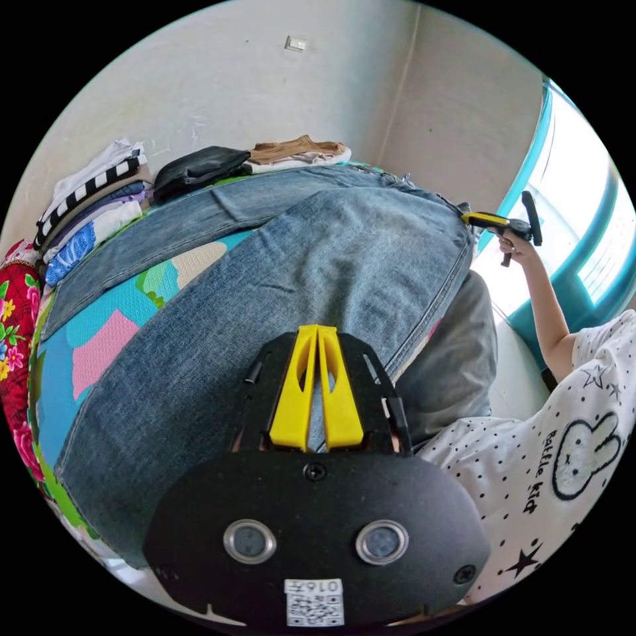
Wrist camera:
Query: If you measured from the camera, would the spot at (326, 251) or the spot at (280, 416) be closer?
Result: spot at (280, 416)
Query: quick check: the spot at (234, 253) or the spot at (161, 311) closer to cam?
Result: spot at (161, 311)
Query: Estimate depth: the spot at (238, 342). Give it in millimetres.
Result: 188
